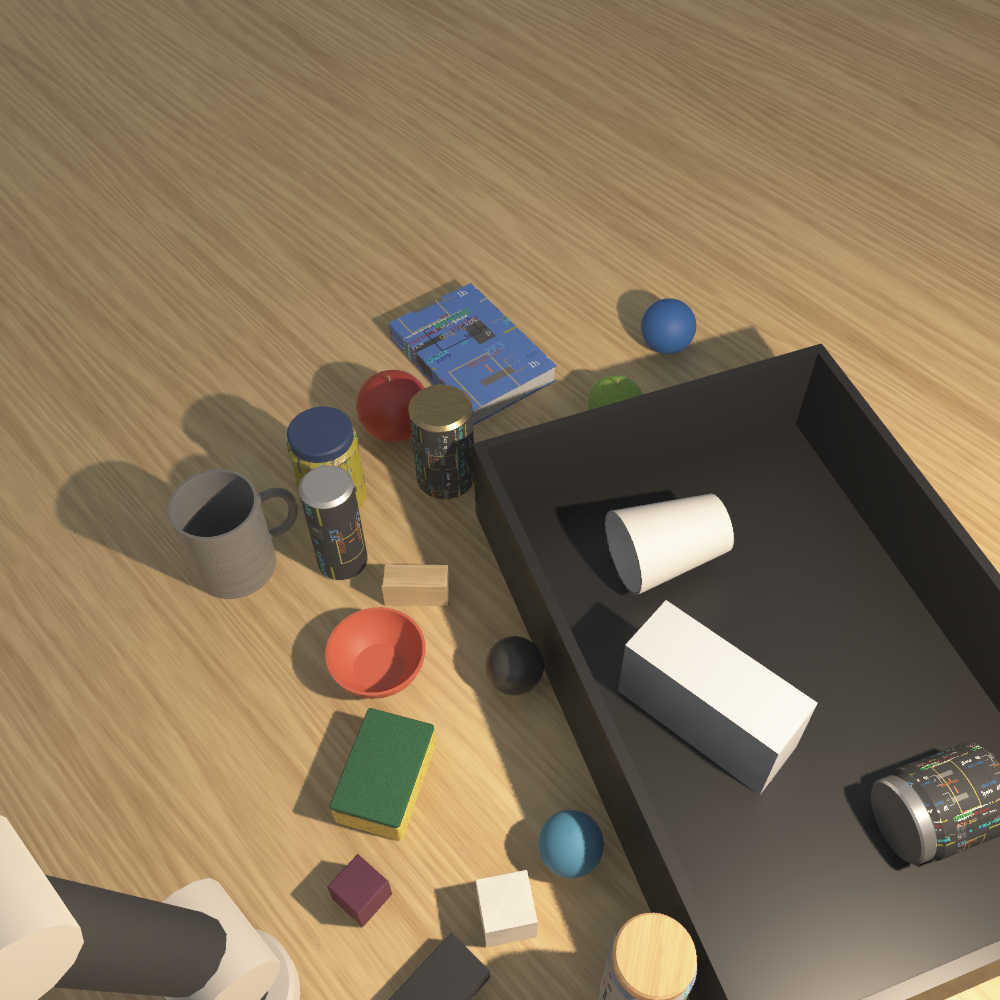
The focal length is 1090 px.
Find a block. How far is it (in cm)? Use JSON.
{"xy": [714, 696], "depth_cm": 95.4}
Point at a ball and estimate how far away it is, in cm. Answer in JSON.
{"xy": [668, 326], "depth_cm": 128.6}
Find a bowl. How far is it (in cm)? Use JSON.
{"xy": [375, 652], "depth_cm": 108.6}
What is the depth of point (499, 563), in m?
1.143
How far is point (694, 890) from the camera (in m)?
0.942
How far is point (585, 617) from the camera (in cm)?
110.9
